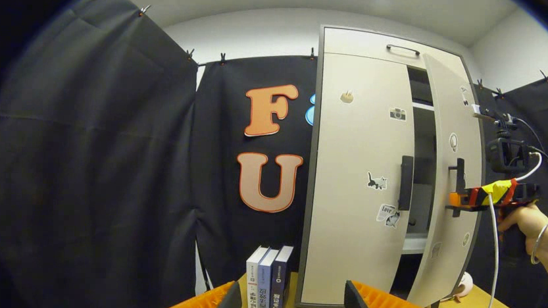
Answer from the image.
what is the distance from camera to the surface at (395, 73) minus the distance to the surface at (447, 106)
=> The surface at (395, 73) sits 143 millimetres further back.
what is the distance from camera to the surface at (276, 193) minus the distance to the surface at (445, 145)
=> The surface at (276, 193) sits 665 millimetres further back.
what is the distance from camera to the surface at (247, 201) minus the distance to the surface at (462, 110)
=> The surface at (247, 201) sits 659 millimetres further back.
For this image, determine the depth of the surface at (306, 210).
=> Depth: 491 millimetres.
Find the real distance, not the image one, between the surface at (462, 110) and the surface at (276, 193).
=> Looks like 875 millimetres.
